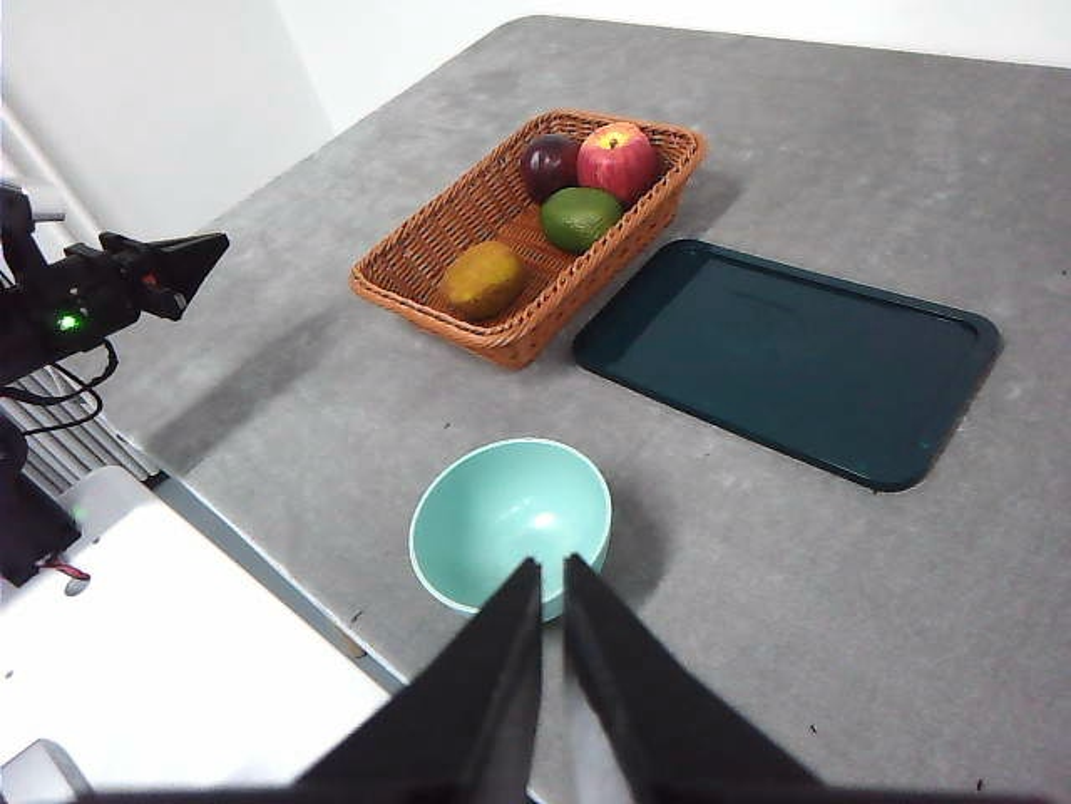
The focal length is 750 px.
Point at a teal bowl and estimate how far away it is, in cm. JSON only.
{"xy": [522, 498], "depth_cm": 48.6}
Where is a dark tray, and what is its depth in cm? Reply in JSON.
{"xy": [854, 377], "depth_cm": 51.3}
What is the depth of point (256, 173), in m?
1.578
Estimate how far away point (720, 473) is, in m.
0.491
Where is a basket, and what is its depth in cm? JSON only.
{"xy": [486, 205], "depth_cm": 69.9}
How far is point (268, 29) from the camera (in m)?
1.472
